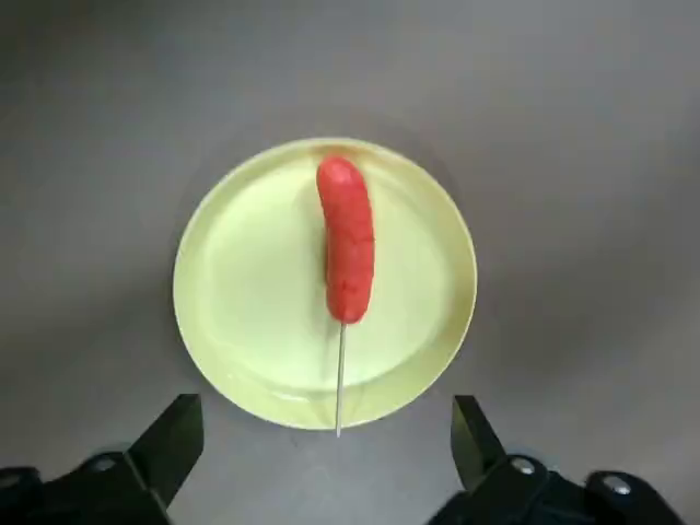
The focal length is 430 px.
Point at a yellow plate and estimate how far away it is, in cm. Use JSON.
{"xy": [251, 329], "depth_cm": 27.2}
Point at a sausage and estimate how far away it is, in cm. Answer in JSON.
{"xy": [346, 253], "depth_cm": 23.9}
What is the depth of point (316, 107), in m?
0.24
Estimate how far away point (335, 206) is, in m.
0.23
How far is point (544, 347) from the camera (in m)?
0.31
